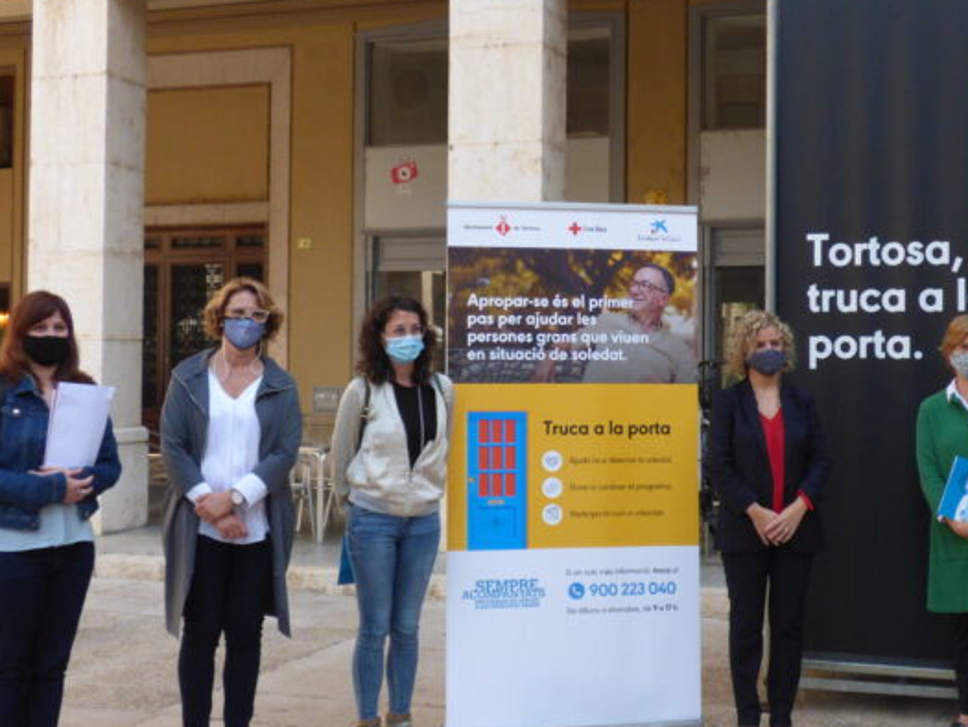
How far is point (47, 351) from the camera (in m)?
4.250
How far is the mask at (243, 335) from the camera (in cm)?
477.0
